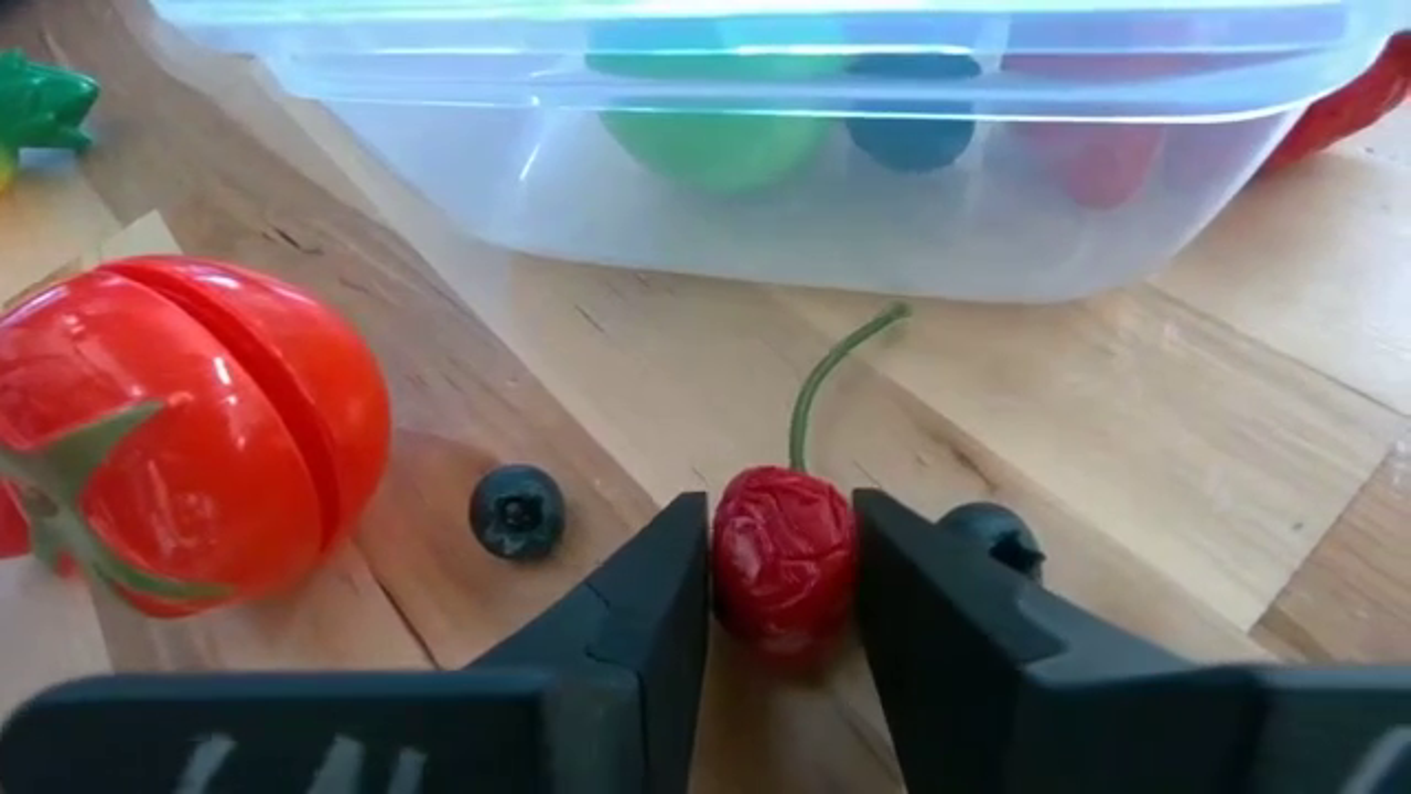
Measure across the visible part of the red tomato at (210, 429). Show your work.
True size ≈ 5.1 cm
Edges: (92, 272), (312, 564)
Size in pixels = √((312 − 92)² + (564 − 272)²) = 366 px
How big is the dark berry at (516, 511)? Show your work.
True size ≈ 1.5 cm
Edges: (516, 466), (516, 559)
Size in pixels = 559 − 466 = 93 px
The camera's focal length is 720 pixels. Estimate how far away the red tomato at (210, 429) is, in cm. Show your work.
Distance from the camera = focal length × true size ÷ size in pixels = 720 × 5.1 ÷ 366 = 10.0 cm
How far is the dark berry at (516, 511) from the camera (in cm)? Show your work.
Distance from the camera = focal length × true size ÷ size in pixels = 720 × 1.5 ÷ 93 = 11.6 cm
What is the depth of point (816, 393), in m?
0.12
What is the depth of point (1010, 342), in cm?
12.2
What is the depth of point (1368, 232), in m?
0.12
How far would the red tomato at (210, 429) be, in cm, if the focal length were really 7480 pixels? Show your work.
Distance from the camera = focal length × true size ÷ size in pixels = 7480 × 5.1 ÷ 366 = 104.2 cm
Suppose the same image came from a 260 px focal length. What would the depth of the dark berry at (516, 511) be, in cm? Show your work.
Distance from the camera = focal length × true size ÷ size in pixels = 260 × 1.5 ÷ 93 = 4.2 cm
